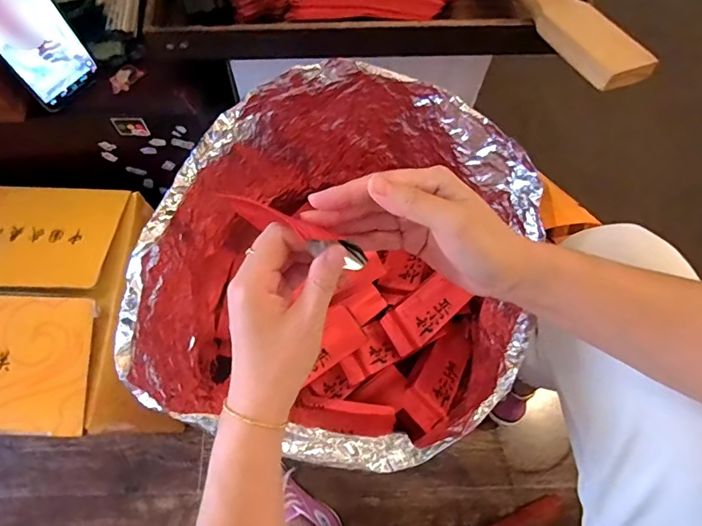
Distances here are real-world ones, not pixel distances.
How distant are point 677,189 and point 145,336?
1.172 m

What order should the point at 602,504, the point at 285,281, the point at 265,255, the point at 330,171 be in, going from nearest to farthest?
1. the point at 265,255
2. the point at 285,281
3. the point at 602,504
4. the point at 330,171

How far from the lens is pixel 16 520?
0.745m

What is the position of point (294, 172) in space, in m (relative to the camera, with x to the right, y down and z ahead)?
(-0.073, -0.116, 0.593)

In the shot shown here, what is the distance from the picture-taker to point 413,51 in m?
0.501

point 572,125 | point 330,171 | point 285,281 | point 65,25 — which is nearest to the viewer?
point 285,281

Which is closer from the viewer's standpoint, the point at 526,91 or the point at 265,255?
the point at 265,255

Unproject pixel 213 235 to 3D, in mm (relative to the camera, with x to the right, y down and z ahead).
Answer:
(-166, -33, 558)

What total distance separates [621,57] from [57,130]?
23.89 inches

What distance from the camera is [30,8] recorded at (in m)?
0.454

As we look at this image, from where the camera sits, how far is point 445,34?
0.484m

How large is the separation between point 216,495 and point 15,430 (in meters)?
0.372

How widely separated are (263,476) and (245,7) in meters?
0.457

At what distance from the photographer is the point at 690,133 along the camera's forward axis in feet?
3.434

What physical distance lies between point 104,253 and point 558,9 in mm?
550

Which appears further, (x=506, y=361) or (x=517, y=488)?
(x=517, y=488)

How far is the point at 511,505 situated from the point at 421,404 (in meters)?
0.357

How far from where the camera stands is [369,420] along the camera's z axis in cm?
55.5

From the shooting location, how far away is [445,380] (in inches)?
22.53

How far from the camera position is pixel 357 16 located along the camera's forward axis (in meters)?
0.476

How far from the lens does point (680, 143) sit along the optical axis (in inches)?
41.77

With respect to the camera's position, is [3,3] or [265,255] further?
[3,3]

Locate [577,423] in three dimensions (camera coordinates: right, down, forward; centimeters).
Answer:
(20.5, 14.5, 42.3)
